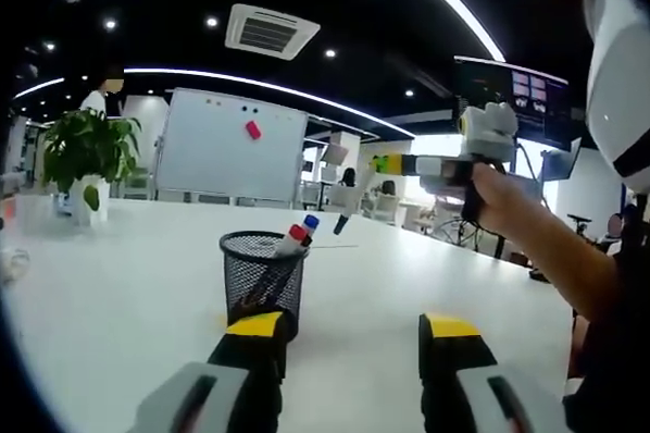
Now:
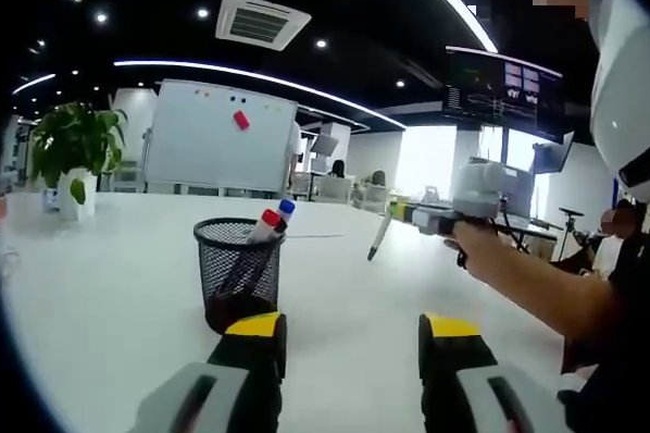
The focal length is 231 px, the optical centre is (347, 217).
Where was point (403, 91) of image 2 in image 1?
[413, 101]
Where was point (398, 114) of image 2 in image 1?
[407, 123]
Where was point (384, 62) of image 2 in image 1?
[392, 72]
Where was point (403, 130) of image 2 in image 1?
[412, 138]
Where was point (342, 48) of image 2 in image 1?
[351, 58]
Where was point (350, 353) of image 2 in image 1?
[368, 359]
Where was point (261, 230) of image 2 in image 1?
[288, 244]
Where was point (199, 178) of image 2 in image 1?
[210, 187]
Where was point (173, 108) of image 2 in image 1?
[185, 117]
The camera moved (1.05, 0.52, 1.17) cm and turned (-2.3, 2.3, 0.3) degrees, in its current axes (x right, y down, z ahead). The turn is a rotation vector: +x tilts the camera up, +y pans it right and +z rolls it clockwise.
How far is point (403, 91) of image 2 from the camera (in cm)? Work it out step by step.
Same point in image 1: (413, 101)
Lens distortion: too large to triangulate
Depth by eye ≈ 406.8 cm
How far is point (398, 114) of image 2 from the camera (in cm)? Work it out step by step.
Same point in image 1: (407, 123)
Lens distortion: too large to triangulate
Depth by eye ≈ 510.9 cm
